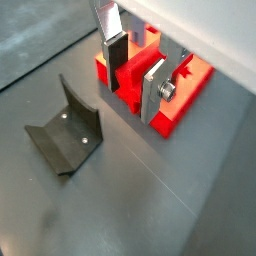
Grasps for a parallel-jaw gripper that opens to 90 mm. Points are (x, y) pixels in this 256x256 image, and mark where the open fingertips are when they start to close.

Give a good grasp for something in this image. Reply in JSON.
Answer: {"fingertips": [[65, 103], [78, 91]]}

